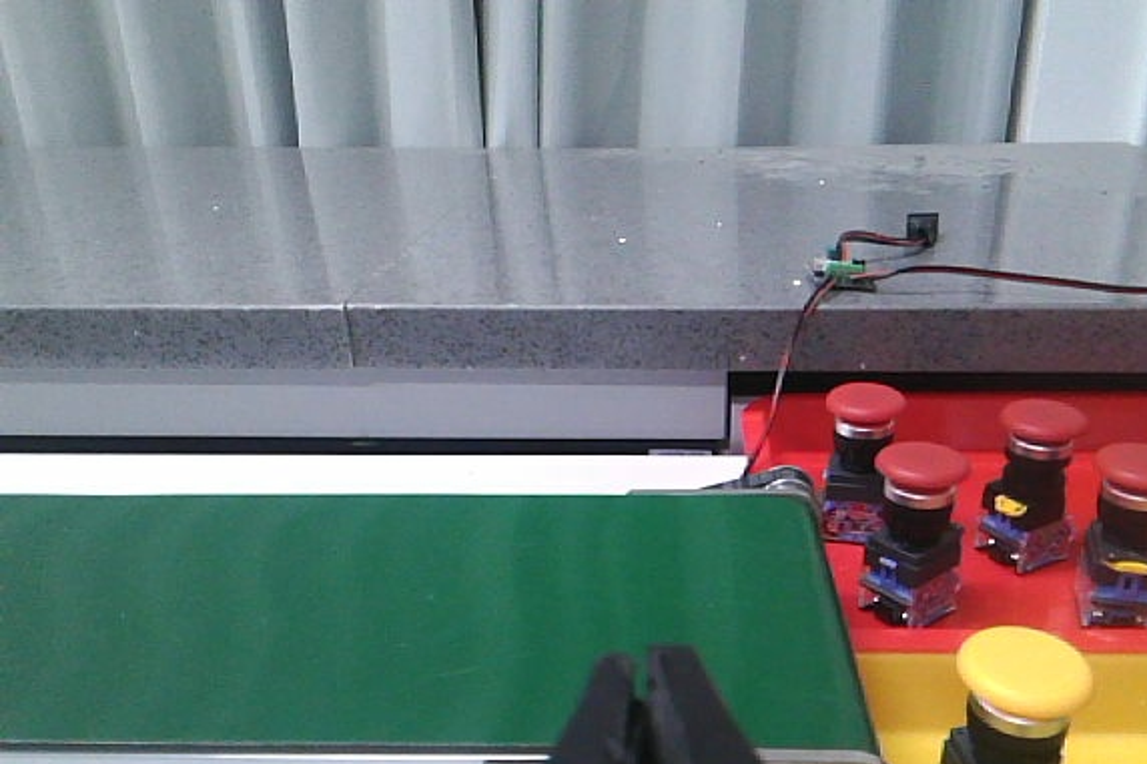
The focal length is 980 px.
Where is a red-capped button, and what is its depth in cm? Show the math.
Pixel: (863, 402)
Endpoints: (827, 405), (905, 405)
Apparent span = 905 - 827 = 78 px
True span ≈ 3.6 cm
Distance = focal length × true span / apparent span = 980 × 3.6 / 78 = 45.2 cm
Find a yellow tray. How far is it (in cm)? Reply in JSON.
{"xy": [1137, 750], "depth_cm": 35.9}
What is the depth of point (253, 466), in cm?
59.7
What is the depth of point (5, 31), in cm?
109.7
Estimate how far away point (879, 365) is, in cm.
55.9
